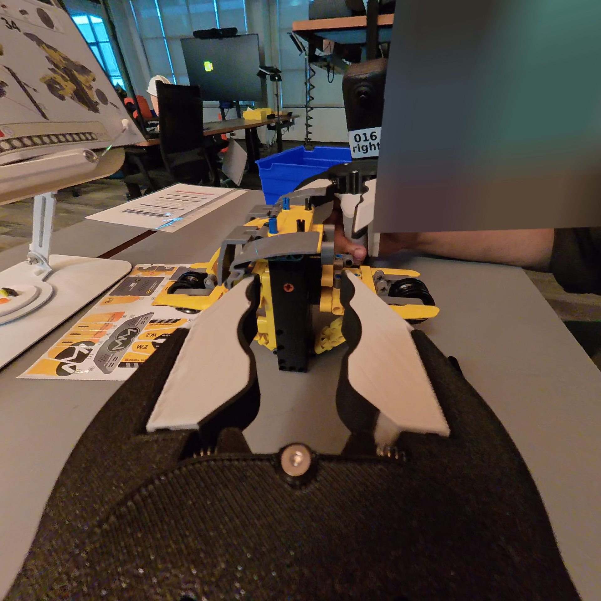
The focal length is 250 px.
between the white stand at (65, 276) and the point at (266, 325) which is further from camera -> The white stand at (65, 276).
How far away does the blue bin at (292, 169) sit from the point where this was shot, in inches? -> Approximately 16.0 in.
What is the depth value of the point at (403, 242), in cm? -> Approximately 34.3 cm.
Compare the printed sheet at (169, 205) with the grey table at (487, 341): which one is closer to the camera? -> The grey table.
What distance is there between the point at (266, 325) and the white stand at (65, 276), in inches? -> Approximately 12.8 in.
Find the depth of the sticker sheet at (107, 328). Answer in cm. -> Approximately 26.1 cm.
